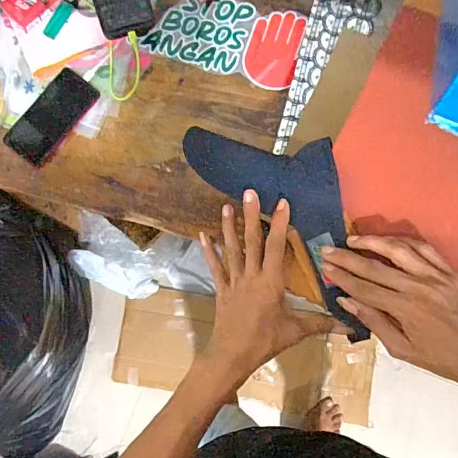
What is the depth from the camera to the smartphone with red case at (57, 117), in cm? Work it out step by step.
Edges: (84, 79), (19, 156)
Physical span across the line of sight ≈ 15.7 cm
Span in pixels = √((84 − 19)² + (156 − 79)²) = 101 px
Focal length ≈ 430 px
Distance from the camera = focal length × physical span ÷ span in pixels = 430 × 15.7 ÷ 101 = 66.8 cm
